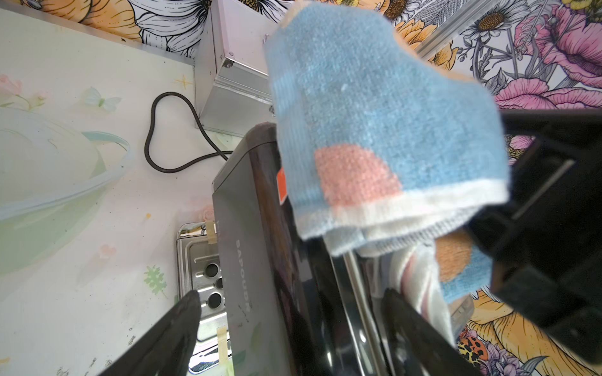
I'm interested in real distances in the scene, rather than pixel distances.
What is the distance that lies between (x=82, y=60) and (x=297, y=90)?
455mm

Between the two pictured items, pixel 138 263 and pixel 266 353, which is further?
pixel 138 263

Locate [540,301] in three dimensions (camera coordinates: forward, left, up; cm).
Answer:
(8.8, -9.2, -4.1)

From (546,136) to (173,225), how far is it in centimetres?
37.6

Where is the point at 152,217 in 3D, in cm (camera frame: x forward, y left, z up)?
(30.4, 21.6, -3.9)

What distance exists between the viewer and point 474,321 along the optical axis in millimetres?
622

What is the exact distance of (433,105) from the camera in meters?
0.08

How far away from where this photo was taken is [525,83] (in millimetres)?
532

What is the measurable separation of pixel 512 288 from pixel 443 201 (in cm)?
5.2

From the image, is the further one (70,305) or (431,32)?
(431,32)

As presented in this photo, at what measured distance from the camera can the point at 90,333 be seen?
0.757 feet

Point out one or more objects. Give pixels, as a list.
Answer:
- black cord (166, 135)

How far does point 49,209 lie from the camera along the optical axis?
0.24 m

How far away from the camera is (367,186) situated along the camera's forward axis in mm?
76

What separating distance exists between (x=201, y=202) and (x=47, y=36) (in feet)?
1.10

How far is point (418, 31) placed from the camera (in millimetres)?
631

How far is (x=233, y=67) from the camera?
1.034 feet

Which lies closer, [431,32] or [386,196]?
[386,196]
